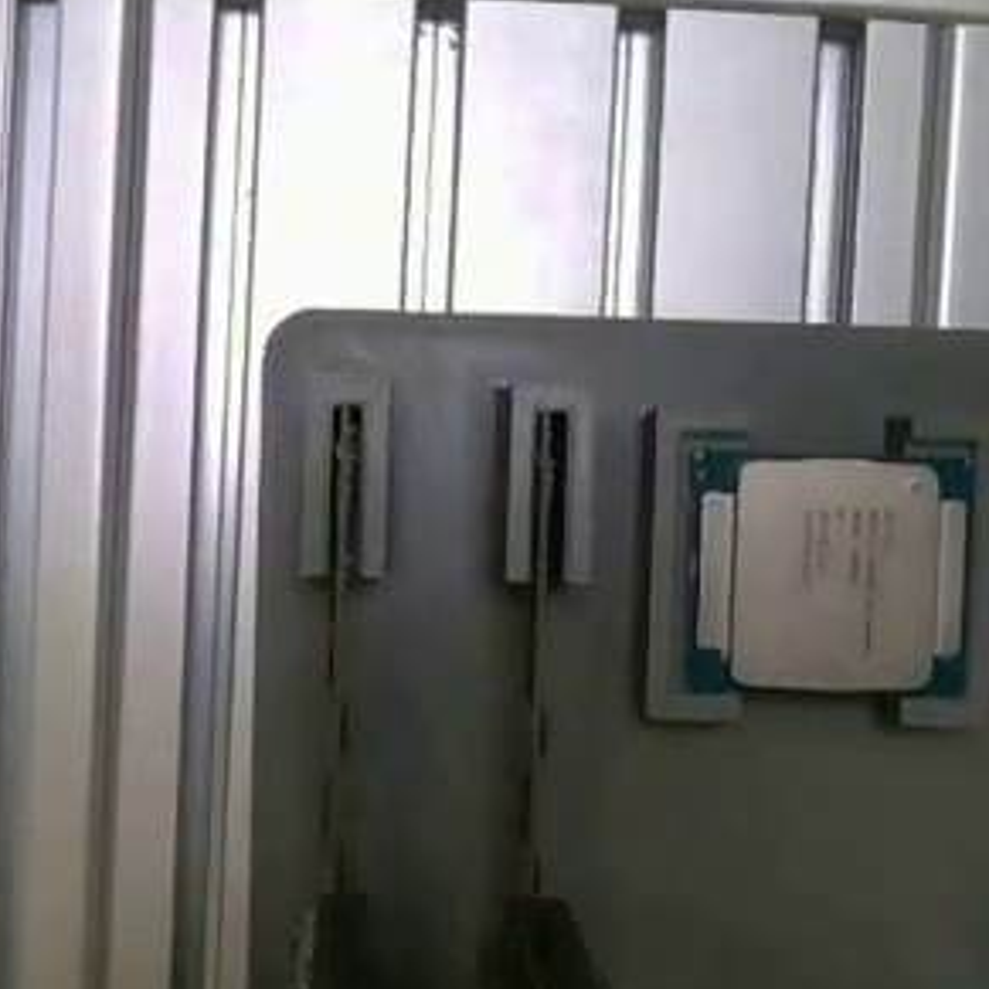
From this photo, how wide is the square silver processor (centimetres)?
3.8 cm, roughly.
